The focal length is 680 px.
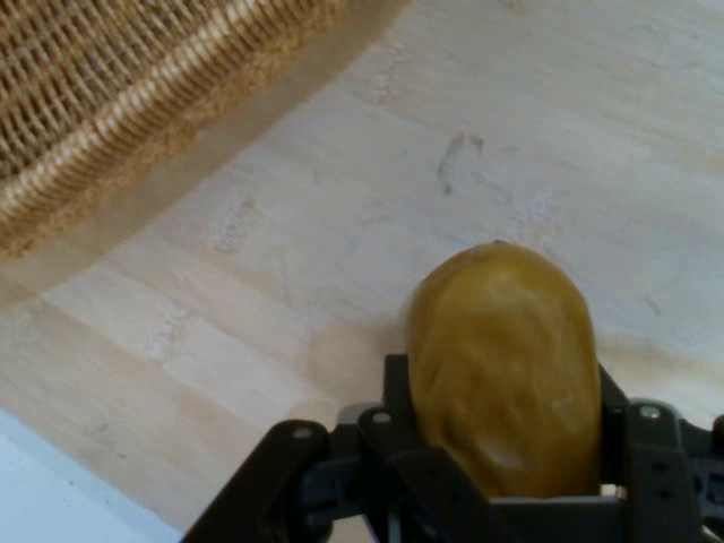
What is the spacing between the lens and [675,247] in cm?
20.9

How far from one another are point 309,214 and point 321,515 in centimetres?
12.6

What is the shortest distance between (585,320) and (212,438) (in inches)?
5.39

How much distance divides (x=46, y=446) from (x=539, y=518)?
20.1 centimetres

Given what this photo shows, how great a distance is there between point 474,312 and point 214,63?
0.09 m

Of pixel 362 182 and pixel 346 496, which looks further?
pixel 362 182

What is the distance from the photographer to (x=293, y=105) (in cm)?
24.4

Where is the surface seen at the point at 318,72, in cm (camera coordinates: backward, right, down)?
(-24.3, -1.6, -7.0)

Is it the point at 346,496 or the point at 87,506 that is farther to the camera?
the point at 87,506

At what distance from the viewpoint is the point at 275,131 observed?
0.801ft

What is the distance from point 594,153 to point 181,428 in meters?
0.17

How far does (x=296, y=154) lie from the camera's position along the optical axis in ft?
0.79

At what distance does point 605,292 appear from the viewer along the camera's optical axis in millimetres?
211

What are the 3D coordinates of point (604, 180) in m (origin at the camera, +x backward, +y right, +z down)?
(-0.217, 0.076, -0.028)

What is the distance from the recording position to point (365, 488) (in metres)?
0.13

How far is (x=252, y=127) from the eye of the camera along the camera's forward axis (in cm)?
24.6

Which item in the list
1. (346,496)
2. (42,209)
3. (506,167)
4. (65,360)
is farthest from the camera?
(65,360)

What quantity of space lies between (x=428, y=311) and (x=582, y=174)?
0.09 meters

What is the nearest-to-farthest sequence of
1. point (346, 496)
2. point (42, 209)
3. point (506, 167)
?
1. point (346, 496)
2. point (42, 209)
3. point (506, 167)

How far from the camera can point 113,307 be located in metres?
0.25

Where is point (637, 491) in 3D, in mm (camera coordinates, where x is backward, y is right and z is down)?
(-104, 41, 33)

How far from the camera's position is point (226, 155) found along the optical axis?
9.73 inches

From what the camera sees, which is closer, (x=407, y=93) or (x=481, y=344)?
(x=481, y=344)
